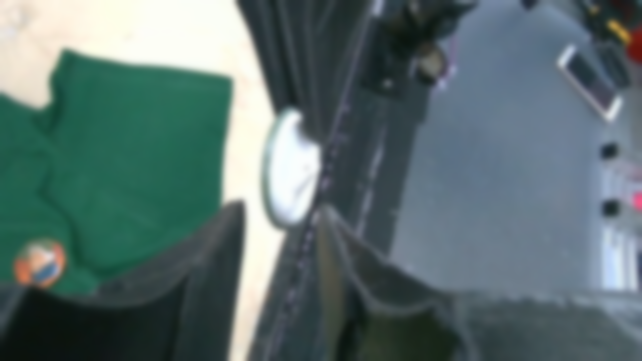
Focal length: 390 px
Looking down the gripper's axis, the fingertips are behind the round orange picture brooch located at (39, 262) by 0.073 m.
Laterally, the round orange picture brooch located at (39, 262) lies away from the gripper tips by 0.227 m left.
